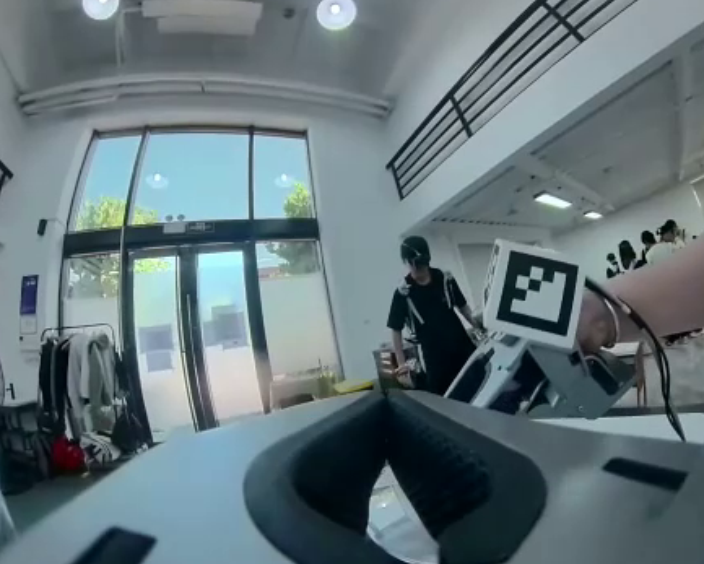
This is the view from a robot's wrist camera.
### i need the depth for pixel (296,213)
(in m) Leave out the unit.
4.4

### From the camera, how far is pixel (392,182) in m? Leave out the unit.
4.8

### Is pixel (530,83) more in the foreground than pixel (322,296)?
Yes

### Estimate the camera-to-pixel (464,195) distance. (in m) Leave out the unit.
3.3

